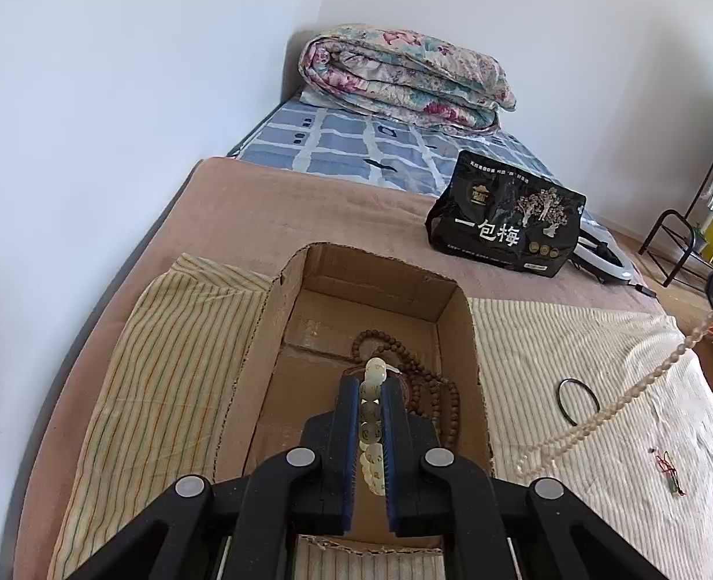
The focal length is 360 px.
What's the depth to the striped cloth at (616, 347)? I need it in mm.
It's 434 millimetres away.

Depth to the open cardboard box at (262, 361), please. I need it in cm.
That's 27.1 centimetres.

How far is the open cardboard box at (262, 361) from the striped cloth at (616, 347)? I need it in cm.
Just about 49.9 centimetres.

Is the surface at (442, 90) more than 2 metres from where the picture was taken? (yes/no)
No

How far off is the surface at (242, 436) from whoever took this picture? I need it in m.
The depth is 0.225 metres.

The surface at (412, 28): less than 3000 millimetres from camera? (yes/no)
Yes

